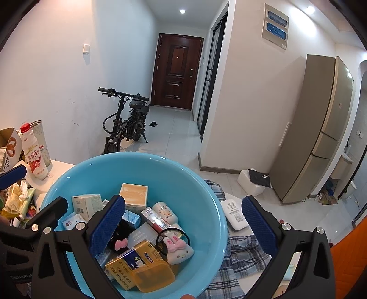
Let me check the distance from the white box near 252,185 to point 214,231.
About 54.7 inches
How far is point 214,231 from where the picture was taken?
About 6.8 inches
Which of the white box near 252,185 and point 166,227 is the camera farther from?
The white box near 252,185
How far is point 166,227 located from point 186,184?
About 3.6 inches
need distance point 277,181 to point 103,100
About 90.9 inches
